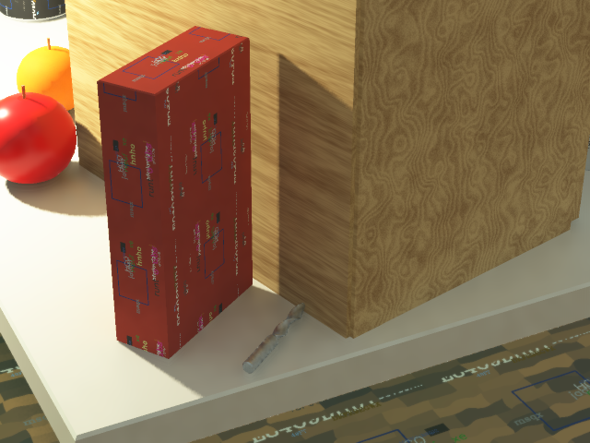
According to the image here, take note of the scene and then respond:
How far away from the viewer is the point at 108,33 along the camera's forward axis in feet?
2.984

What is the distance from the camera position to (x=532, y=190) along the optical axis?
0.873m

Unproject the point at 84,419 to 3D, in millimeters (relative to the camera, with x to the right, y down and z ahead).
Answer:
(-120, 113, 733)

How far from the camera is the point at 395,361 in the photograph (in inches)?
31.85

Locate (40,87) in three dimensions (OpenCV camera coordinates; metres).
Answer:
(-0.210, -0.111, 1.057)

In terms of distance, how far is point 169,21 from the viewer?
2.768 ft

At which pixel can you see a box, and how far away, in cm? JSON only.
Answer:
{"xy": [178, 186], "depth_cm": 74.2}

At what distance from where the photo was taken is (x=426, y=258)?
0.823 m

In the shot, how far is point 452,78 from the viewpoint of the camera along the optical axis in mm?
770

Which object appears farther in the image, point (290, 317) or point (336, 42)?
point (290, 317)

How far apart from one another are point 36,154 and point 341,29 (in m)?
0.322

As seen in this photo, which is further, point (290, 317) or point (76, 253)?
point (76, 253)

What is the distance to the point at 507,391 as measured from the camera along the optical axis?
227.5 cm

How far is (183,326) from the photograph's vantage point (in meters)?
0.789

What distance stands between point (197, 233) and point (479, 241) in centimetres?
19.9

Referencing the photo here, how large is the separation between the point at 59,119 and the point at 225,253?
0.216m

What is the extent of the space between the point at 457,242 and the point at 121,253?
0.223 meters
